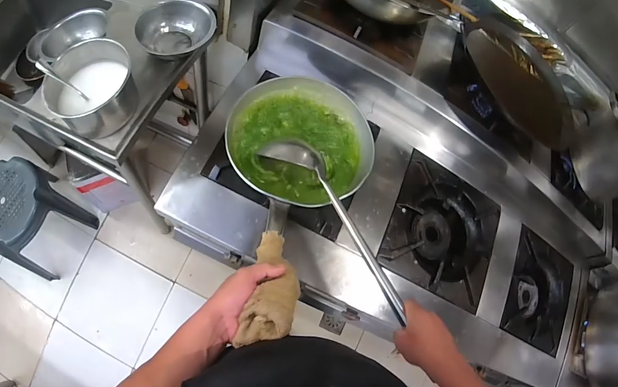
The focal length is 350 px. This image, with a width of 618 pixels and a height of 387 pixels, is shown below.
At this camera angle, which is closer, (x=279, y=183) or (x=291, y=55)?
(x=279, y=183)

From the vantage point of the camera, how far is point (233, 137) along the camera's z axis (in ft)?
2.159

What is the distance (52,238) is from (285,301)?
1309 mm

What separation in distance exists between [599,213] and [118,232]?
1.861 metres

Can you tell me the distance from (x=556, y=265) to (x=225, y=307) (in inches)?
39.46

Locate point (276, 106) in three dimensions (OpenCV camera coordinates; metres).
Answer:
(-0.067, -0.186, 0.728)

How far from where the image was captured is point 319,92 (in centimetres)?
73.8

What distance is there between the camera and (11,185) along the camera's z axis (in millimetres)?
859

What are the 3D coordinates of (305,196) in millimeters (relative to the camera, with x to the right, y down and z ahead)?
(-6, 5, 694)

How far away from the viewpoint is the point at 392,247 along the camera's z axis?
0.735 metres

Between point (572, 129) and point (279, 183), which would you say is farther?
point (572, 129)

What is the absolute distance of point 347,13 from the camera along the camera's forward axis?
0.779 meters

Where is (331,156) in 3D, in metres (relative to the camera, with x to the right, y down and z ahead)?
(0.047, -0.076, 0.712)

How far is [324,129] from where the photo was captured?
2.419 feet

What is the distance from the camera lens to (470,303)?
745mm

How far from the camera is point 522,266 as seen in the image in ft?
2.905

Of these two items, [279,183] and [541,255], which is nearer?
[279,183]

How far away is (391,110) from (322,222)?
365 millimetres

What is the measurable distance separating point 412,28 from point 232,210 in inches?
26.27

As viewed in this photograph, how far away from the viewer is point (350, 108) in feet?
2.370

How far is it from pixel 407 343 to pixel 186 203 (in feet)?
1.613
